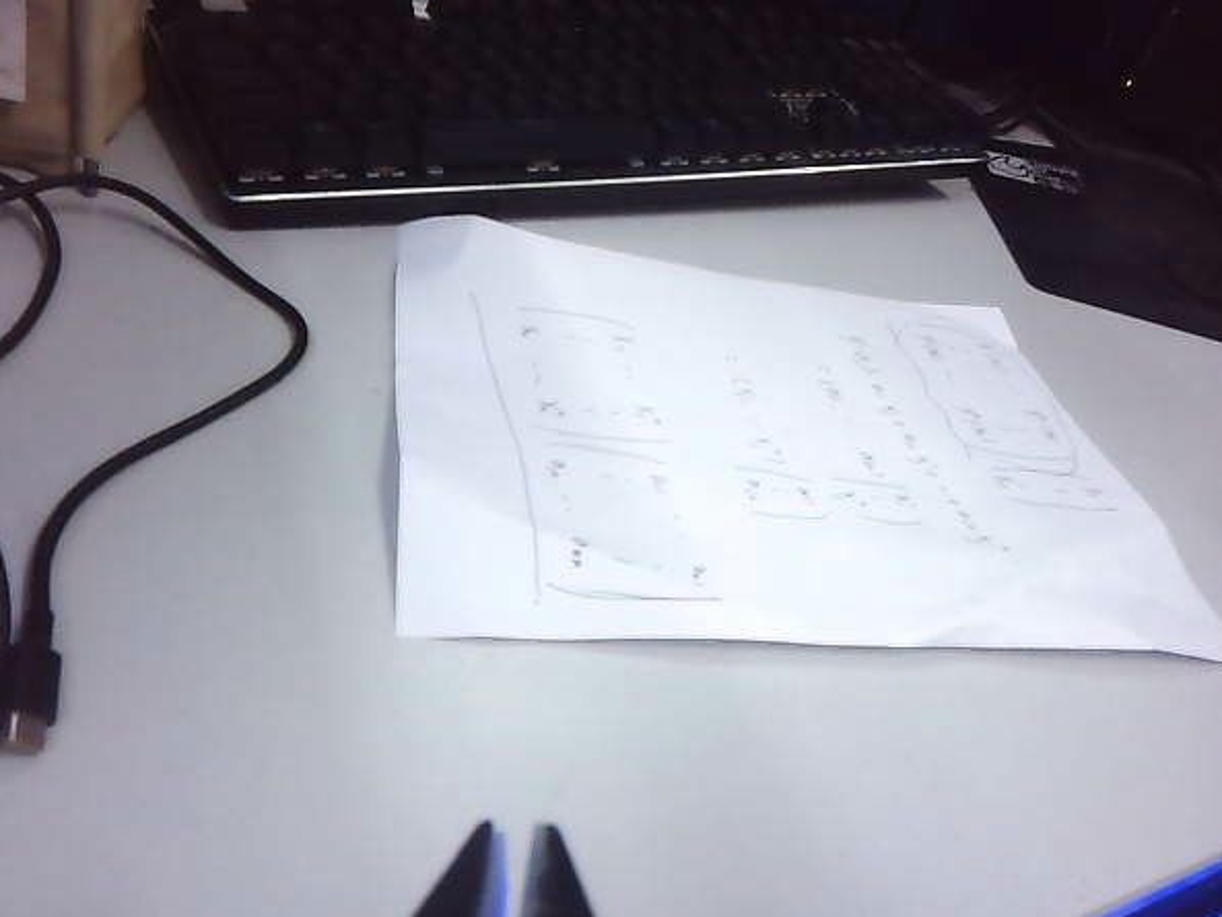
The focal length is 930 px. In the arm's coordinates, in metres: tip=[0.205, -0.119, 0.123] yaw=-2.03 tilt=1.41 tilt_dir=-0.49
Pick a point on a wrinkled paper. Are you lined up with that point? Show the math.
Wrinkled paper: pixel (757, 472)
Spot straight below the gripper: below the image
Offset right in the image: about 0.083 m
Offset up in the image: about 0.204 m
Image right, in the arm's axes = (cos(yaw), sin(yaw)) = (cos(-2.03), sin(-2.03)) = (-0.443, -0.896)
Image up, in the arm's axes = (-sin(yaw), cos(yaw)) = (0.896, -0.443)
Move = offset right * image right + offset up * image up = 0.083 * (-0.443, -0.896) + 0.204 * (0.896, -0.443) = (0.146, -0.165) m
New position = tip + move = (0.205, -0.119) + (0.146, -0.165) = (0.351, -0.284) m
Distance to move = sqrt(0.146^2 + (-0.165)^2) = 0.220 m
Lined up (within 0.02 m)? 0.220 >= 0.02, so no
